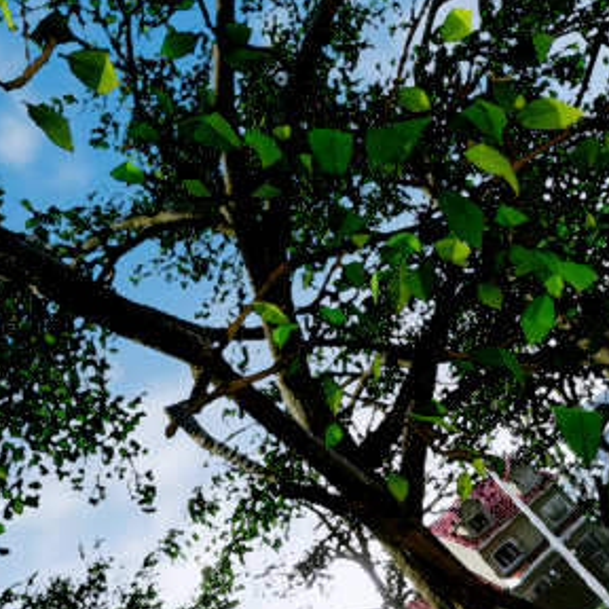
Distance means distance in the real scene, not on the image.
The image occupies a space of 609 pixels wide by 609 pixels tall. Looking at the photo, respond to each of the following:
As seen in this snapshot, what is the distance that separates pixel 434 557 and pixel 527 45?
1.17 metres

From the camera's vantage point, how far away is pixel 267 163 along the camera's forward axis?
1.04 metres

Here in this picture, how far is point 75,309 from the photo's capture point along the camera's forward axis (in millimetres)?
2785

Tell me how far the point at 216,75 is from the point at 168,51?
4430mm

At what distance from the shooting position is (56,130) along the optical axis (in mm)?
1558

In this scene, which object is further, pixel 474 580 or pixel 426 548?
pixel 426 548

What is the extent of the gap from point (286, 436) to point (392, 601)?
127 feet

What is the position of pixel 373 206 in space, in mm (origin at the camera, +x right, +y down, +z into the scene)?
(4001, -5618, 38074)

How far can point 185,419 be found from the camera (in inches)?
89.6

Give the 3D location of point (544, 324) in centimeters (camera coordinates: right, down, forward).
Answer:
(47, 4, 128)

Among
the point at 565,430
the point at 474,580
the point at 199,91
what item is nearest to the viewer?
the point at 565,430

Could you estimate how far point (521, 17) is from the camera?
737 cm

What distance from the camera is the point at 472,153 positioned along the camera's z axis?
0.93 meters

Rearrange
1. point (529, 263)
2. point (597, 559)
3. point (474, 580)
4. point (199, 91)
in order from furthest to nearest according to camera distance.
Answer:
point (597, 559)
point (199, 91)
point (474, 580)
point (529, 263)

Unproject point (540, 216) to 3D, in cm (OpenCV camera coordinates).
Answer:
(275, -103, 768)

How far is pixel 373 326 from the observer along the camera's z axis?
196 centimetres

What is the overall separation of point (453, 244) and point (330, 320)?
34 centimetres

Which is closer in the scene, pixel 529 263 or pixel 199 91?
pixel 529 263

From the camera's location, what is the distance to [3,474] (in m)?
5.29

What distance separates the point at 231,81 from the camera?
19.7 feet

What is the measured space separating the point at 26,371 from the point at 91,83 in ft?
17.2

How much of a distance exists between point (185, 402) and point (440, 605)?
3490 mm

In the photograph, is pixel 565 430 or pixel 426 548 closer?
pixel 565 430
